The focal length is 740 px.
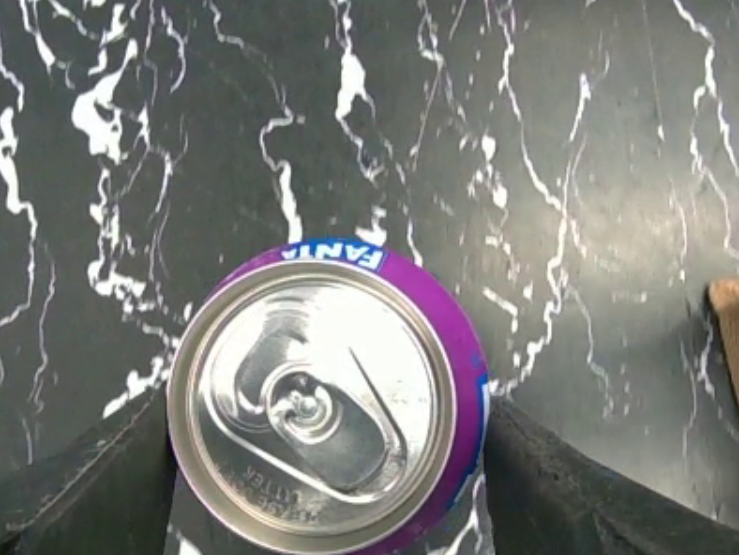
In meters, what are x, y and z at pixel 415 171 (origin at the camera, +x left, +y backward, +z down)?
(-0.020, -0.325, -0.046)

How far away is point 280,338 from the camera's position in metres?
0.130

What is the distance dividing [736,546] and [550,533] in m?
0.029

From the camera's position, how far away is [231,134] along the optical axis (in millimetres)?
343

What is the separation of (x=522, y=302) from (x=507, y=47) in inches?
4.29

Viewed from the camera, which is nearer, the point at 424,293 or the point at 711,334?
the point at 424,293

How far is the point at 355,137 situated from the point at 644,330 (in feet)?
0.484

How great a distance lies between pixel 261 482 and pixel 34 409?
267 millimetres

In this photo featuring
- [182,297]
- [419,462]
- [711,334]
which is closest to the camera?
[419,462]

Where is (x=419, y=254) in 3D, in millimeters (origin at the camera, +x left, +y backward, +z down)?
(-21, -323, -10)

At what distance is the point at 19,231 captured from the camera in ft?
1.181

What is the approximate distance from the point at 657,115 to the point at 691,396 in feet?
0.378

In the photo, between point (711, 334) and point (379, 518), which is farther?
point (711, 334)

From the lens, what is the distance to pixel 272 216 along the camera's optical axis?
33.6cm

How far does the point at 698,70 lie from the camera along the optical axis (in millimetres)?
307

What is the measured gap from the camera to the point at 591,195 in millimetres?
311

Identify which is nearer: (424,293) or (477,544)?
(424,293)

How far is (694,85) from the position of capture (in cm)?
30.7

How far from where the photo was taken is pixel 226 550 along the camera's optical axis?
0.329m

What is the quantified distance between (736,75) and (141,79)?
0.261 m

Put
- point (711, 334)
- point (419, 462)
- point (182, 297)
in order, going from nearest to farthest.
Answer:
point (419, 462)
point (711, 334)
point (182, 297)

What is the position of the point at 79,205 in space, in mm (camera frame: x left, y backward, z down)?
(141, -354, -35)

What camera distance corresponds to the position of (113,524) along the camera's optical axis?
0.103 m
